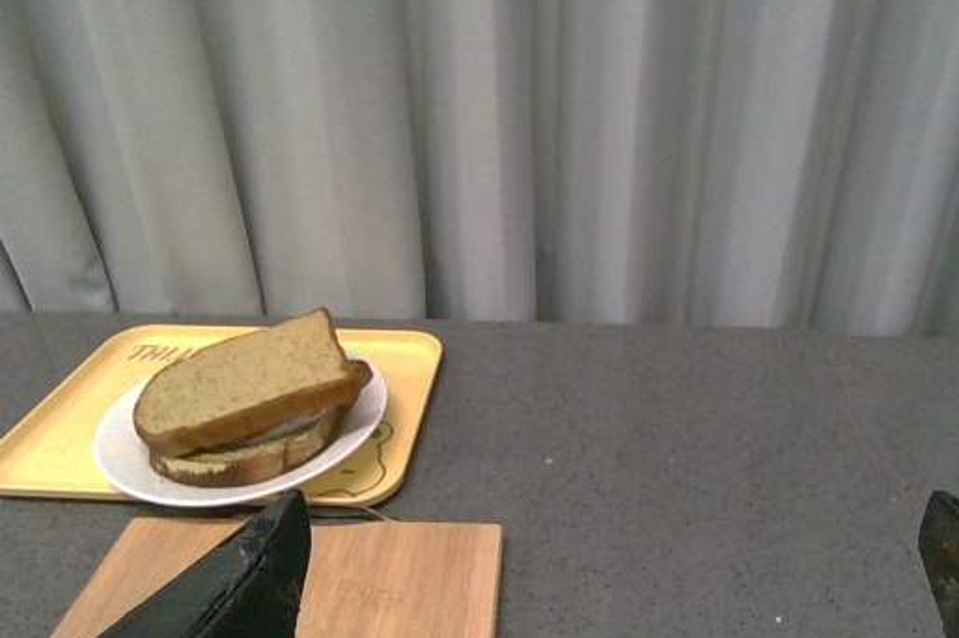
<question>Would you be wrong to say the plate seen at 120,454 is in neither the centre nor the left of the picture?</question>
<answer>yes</answer>
<question>If the image were flipped top to bottom before planning, on which side, right or left, would the plate seen at 120,454 appear?</question>
<answer>left</answer>
